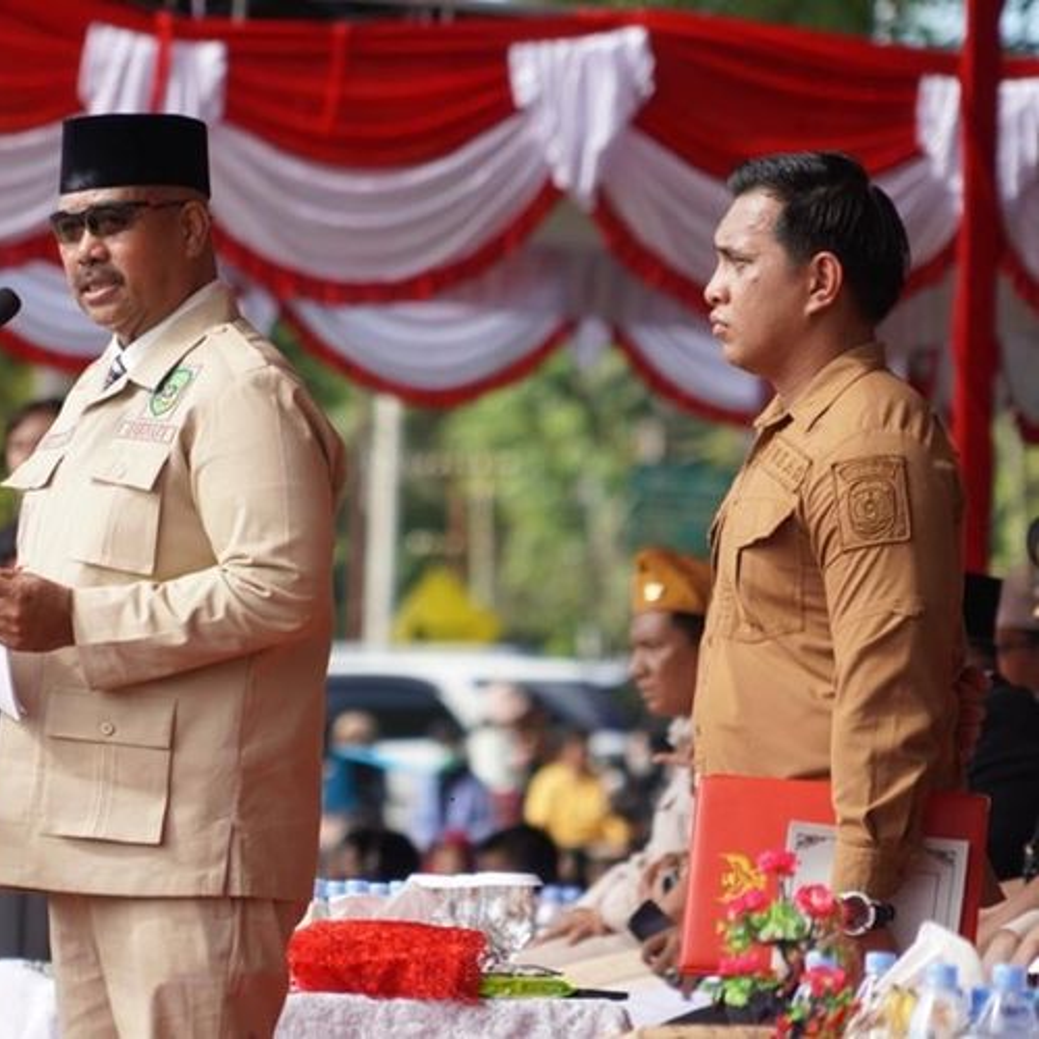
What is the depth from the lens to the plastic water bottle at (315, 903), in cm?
1062.9
